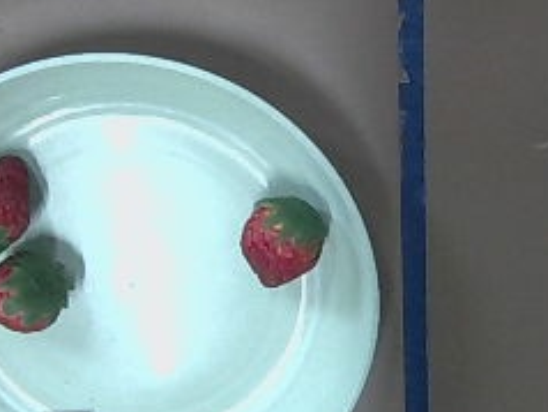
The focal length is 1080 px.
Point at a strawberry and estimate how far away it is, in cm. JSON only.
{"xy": [284, 233], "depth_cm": 39.3}
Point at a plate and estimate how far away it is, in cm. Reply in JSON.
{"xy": [217, 383], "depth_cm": 43.9}
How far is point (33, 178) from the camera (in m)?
0.41
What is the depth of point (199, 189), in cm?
41.5
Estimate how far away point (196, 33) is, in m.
0.40
